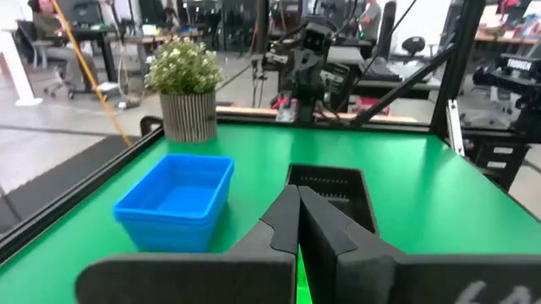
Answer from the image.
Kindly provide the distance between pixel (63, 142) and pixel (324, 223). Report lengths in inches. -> 121.4 in
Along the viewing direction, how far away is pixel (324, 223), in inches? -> 2.9 in
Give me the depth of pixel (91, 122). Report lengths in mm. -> 2961 mm
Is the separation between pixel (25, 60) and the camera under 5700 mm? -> yep
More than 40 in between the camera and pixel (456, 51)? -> nope
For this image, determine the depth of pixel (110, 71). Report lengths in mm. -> 3467 mm
